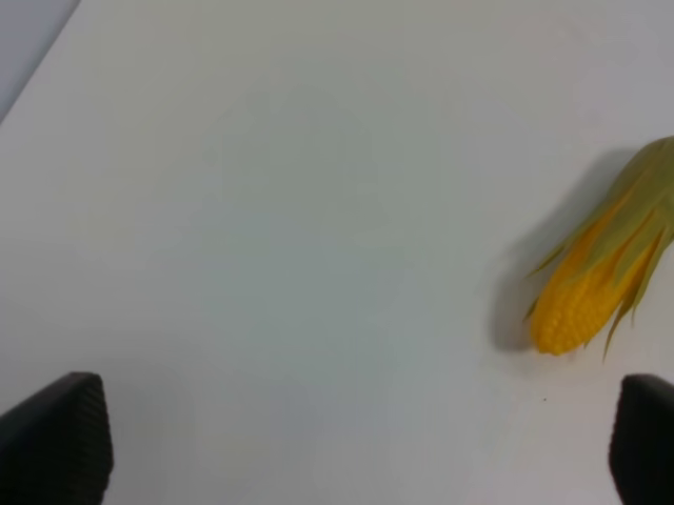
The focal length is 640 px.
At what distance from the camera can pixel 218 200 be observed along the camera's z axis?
436 mm

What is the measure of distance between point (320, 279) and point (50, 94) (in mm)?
237

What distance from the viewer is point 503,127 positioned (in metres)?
0.48

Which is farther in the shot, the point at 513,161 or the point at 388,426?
the point at 513,161

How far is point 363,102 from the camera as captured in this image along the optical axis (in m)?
0.47

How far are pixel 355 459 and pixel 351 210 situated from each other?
16.6 centimetres

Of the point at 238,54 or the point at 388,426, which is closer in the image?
the point at 388,426

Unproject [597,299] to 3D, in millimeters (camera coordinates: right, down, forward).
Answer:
(149, 25, 377)

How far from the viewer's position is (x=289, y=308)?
0.40 m

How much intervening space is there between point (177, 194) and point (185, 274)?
0.06m

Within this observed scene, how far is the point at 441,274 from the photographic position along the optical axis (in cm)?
42.3

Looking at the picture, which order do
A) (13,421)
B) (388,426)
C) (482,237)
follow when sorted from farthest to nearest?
(482,237) > (388,426) > (13,421)

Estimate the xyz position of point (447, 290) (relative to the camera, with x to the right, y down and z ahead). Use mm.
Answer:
(68, 23, 417)

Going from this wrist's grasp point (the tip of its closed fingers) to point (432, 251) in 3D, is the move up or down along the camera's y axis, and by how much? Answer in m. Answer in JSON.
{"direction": "up", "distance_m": 0.033}

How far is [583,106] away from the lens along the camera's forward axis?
1.608 ft

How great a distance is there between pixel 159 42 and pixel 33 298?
0.695 feet

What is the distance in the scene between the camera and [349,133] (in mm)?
464

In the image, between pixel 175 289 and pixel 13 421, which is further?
pixel 175 289

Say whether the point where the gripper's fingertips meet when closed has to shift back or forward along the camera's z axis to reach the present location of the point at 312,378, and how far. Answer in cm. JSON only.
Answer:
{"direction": "forward", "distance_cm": 25.8}

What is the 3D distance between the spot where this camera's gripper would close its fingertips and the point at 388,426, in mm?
258

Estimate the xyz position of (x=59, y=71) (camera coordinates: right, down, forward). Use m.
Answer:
(-0.205, -0.134, 0.466)

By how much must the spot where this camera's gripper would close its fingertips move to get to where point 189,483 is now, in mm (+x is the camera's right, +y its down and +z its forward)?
(-86, 92, 223)

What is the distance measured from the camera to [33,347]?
0.38 metres

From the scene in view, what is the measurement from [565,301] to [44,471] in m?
0.33

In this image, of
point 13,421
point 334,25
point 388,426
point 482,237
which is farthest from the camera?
point 334,25

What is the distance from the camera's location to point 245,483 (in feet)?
1.15

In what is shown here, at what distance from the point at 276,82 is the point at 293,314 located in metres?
0.18
